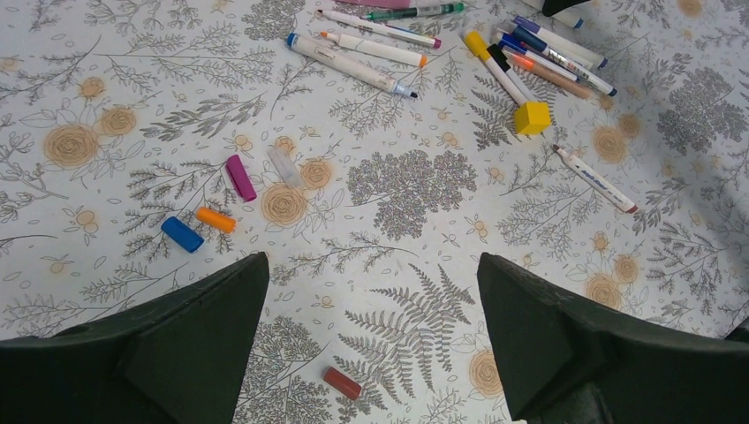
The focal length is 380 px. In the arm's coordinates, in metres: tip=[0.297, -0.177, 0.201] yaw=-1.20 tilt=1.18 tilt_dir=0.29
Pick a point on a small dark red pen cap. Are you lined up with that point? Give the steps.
Small dark red pen cap: pixel (334, 377)
Spot straight below the gripper: (330, 301)
Error right in the image ~ 0.004 m
Error up in the image ~ -0.061 m
Image right, in the arm's axes = (cos(yaw), sin(yaw)) = (cos(-1.20), sin(-1.20)) = (0.362, -0.932)
Image up, in the arm's axes = (-sin(yaw), cos(yaw)) = (0.932, 0.362)
Move = error right * image right + error up * image up = 0.004 * (0.362, -0.932) + (-0.061) * (0.932, 0.362) = (-0.055, -0.026) m
Target = tip + move = (0.297, -0.177) + (-0.055, -0.026) = (0.242, -0.203) m
Length of the move = sqrt((-0.055)**2 + (-0.026)**2) = 0.061 m
Lined up (within 0.02 m)? 0.061 >= 0.02, so no
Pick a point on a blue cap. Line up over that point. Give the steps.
Blue cap: pixel (188, 238)
Spot straight below the gripper: (330, 301)
Error right in the image ~ -0.118 m
Error up in the image ~ 0.045 m
Image right, in the arm's axes = (cos(yaw), sin(yaw)) = (cos(-1.20), sin(-1.20)) = (0.362, -0.932)
Image up, in the arm's axes = (-sin(yaw), cos(yaw)) = (0.932, 0.362)
Move = error right * image right + error up * image up = -0.118 * (0.362, -0.932) + 0.045 * (0.932, 0.362) = (-0.001, 0.126) m
Target = tip + move = (0.297, -0.177) + (-0.001, 0.126) = (0.296, -0.051) m
Length of the move = sqrt((-0.001)**2 + 0.126**2) = 0.126 m
Lined up before the move (within 0.02 m)? 0.126 >= 0.02, so no
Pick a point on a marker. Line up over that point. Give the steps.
Marker: pixel (601, 185)
Spot straight below the gripper: (330, 301)
Error right in the image ~ 0.283 m
Error up in the image ~ 0.125 m
Image right, in the arm's axes = (cos(yaw), sin(yaw)) = (cos(-1.20), sin(-1.20)) = (0.362, -0.932)
Image up, in the arm's axes = (-sin(yaw), cos(yaw)) = (0.932, 0.362)
Move = error right * image right + error up * image up = 0.283 * (0.362, -0.932) + 0.125 * (0.932, 0.362) = (0.219, -0.219) m
Target = tip + move = (0.297, -0.177) + (0.219, -0.219) = (0.516, -0.396) m
Length of the move = sqrt(0.219**2 + (-0.219)**2) = 0.310 m
Lined up before the move (within 0.02 m)? 0.310 >= 0.02, so no
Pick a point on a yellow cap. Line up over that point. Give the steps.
Yellow cap: pixel (474, 41)
Spot straight below the gripper: (330, 301)
Error right in the image ~ 0.144 m
Error up in the image ~ 0.280 m
Image right, in the arm's axes = (cos(yaw), sin(yaw)) = (cos(-1.20), sin(-1.20)) = (0.362, -0.932)
Image up, in the arm's axes = (-sin(yaw), cos(yaw)) = (0.932, 0.362)
Move = error right * image right + error up * image up = 0.144 * (0.362, -0.932) + 0.280 * (0.932, 0.362) = (0.313, -0.033) m
Target = tip + move = (0.297, -0.177) + (0.313, -0.033) = (0.610, -0.210) m
Length of the move = sqrt(0.313**2 + (-0.033)**2) = 0.315 m
Lined up before the move (within 0.02 m)? 0.315 >= 0.02, so no
